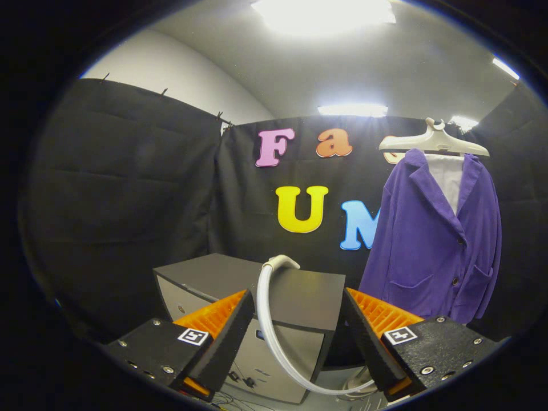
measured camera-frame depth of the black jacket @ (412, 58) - No black jacket visible
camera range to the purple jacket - 0.299 m
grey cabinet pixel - (303, 293)
